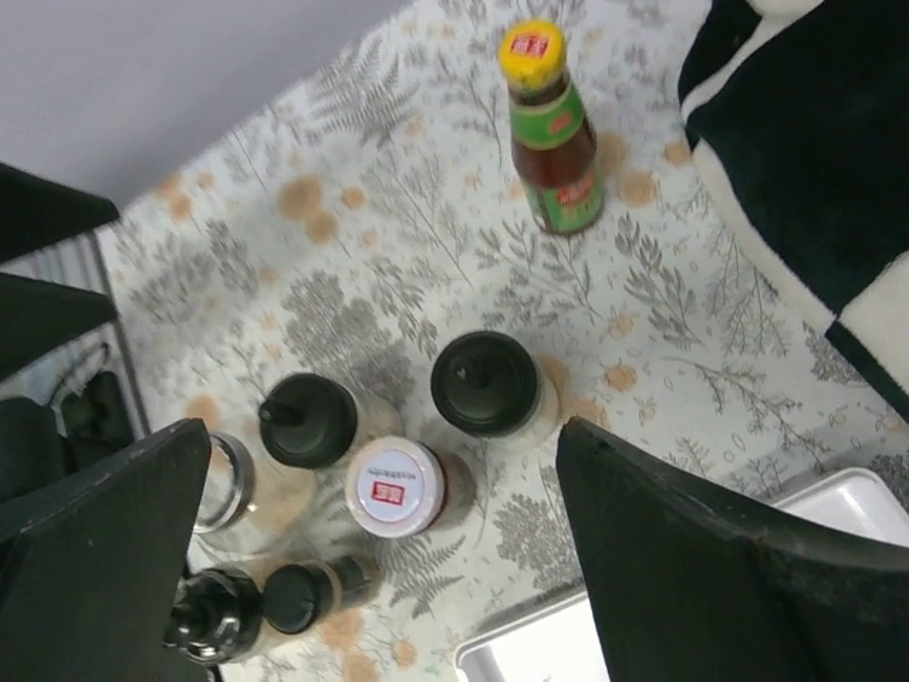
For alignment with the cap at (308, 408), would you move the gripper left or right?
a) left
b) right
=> a
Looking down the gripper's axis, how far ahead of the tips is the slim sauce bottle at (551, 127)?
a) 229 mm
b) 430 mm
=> a
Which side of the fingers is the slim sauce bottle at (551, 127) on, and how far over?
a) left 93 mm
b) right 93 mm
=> b
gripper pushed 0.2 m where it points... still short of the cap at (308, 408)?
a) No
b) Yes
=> a
